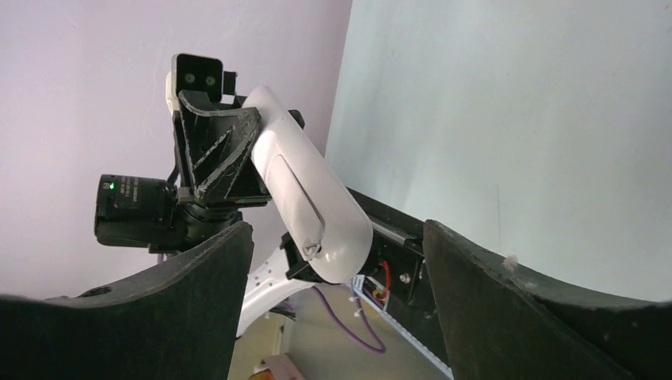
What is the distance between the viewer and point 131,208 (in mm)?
292

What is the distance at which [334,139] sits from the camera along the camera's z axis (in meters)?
0.699

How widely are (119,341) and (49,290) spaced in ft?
2.446

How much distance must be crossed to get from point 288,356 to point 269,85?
0.625m

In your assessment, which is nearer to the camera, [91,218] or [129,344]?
[129,344]

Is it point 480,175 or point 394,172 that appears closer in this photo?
point 480,175

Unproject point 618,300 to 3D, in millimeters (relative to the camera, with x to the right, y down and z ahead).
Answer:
(55, 22, 67)

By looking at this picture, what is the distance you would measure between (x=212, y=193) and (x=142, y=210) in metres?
0.103

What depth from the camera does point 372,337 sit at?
53.9cm

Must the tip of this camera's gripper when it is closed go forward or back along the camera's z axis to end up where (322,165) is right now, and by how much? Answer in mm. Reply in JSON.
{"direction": "forward", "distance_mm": 29}

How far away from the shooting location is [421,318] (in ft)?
1.463

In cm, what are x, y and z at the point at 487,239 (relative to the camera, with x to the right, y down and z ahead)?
(16.5, 5.3, 37.6)

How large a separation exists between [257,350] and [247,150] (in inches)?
30.01

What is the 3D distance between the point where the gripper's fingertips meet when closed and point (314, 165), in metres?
0.043

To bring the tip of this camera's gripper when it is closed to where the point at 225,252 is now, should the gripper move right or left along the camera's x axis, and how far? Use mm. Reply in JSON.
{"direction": "left", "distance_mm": 37}

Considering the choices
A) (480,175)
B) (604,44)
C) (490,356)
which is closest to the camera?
(490,356)

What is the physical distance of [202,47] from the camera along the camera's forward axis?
0.631 metres

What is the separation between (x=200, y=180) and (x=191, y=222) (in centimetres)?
9.4

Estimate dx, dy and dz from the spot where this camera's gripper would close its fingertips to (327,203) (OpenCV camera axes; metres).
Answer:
(-0.005, -0.011, 0.015)

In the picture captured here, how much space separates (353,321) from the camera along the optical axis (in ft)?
1.926

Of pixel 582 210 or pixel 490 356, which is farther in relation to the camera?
pixel 582 210

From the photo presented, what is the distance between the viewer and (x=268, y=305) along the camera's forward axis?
500 mm

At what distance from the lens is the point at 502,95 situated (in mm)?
372

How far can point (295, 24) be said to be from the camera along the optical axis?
2.296 ft

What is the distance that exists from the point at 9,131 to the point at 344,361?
0.663 metres

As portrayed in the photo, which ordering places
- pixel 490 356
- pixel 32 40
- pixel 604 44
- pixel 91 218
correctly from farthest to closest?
pixel 91 218, pixel 32 40, pixel 604 44, pixel 490 356

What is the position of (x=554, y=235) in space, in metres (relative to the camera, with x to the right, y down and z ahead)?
(0.200, 0.041, 0.314)
